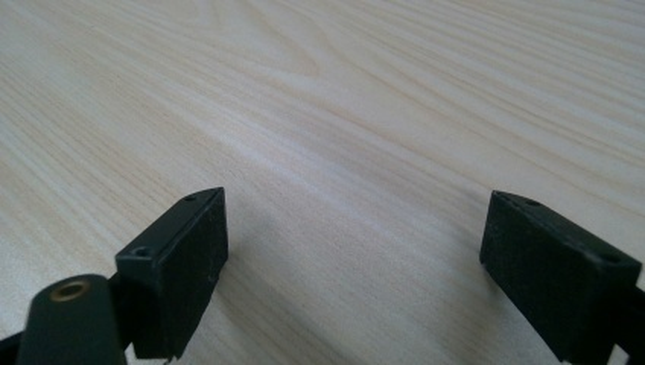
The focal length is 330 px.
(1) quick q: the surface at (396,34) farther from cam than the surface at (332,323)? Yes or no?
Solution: Yes
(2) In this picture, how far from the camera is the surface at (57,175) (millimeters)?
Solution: 116 millimeters
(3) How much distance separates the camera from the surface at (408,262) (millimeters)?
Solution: 102 millimeters
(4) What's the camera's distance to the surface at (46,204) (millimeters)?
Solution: 111 millimeters
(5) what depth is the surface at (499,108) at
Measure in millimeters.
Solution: 133 millimeters
